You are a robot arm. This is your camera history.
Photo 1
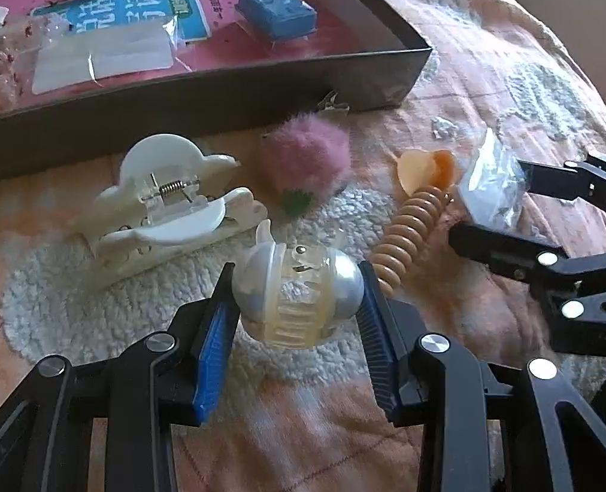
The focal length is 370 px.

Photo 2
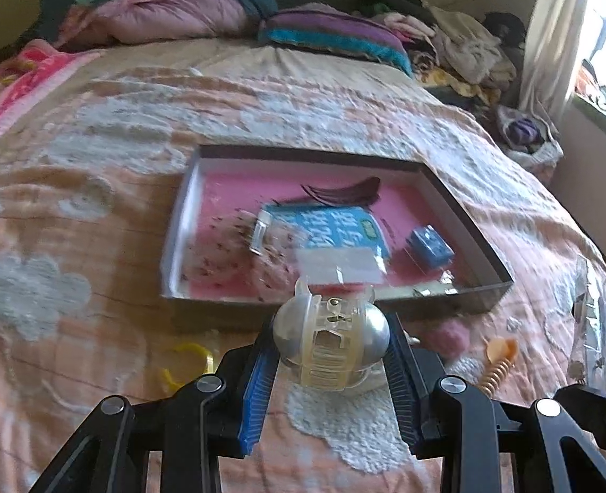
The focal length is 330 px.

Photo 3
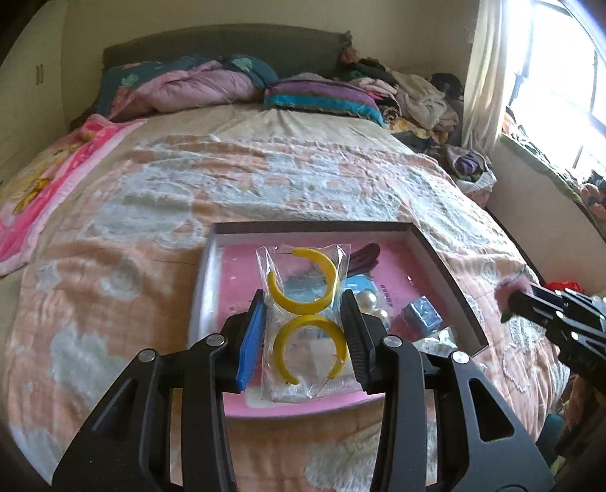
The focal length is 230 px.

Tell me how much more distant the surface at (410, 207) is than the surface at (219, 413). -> Estimated 40.2 cm.
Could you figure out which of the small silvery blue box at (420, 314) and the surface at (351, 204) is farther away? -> The surface at (351, 204) sits farther back.
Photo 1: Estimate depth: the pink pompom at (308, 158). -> Approximately 13.8 cm.
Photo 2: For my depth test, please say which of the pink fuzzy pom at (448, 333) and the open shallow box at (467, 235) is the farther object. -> The open shallow box, by depth.
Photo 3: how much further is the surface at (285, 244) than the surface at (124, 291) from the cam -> It's 9.8 cm farther away.
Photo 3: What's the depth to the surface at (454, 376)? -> I'd say 5.3 cm.
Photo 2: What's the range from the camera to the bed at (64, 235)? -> I'd say 26.6 cm.
